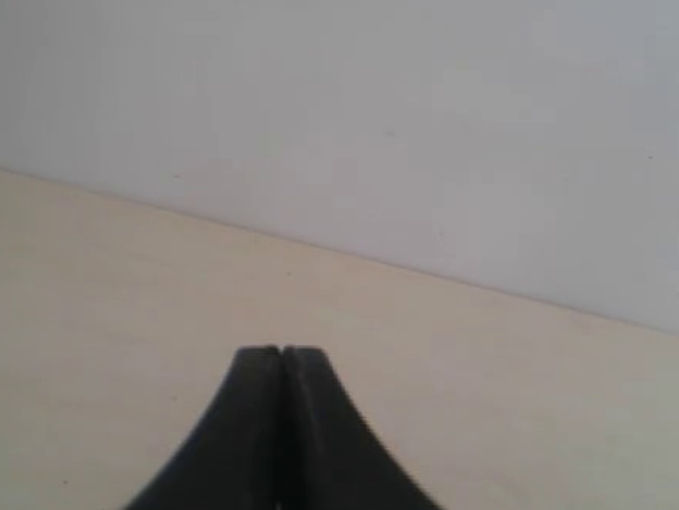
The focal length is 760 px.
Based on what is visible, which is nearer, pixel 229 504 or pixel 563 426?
pixel 229 504

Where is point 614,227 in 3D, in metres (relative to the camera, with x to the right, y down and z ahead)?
(0.253, -0.026, 0.734)

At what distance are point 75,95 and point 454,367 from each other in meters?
0.382

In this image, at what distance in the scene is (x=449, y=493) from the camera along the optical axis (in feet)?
1.552

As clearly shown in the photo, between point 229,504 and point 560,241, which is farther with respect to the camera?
point 560,241

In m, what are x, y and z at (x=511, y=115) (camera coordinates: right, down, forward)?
(0.148, -0.121, 0.669)

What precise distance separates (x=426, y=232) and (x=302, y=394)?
630 millimetres

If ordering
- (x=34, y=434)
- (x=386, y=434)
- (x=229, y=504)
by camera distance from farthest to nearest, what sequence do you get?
(x=386, y=434) > (x=34, y=434) > (x=229, y=504)

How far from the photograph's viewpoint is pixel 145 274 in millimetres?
581

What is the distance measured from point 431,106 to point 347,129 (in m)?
0.074

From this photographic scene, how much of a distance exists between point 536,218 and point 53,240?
428 mm

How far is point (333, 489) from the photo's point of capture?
8.0 cm

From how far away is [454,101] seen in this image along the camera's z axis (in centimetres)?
65.8

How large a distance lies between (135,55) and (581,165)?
401 mm

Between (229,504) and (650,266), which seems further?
(650,266)

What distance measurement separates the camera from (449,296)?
2.346 feet

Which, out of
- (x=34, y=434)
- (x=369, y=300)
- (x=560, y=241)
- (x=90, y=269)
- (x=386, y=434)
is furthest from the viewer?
(x=560, y=241)

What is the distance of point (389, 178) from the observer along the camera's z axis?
2.267 ft

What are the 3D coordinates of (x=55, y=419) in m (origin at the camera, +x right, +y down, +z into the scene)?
(-0.156, 0.090, 0.419)

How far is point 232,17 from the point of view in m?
0.606

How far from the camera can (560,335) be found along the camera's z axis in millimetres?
717

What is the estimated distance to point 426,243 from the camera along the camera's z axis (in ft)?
2.390

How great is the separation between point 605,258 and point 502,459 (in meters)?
0.301
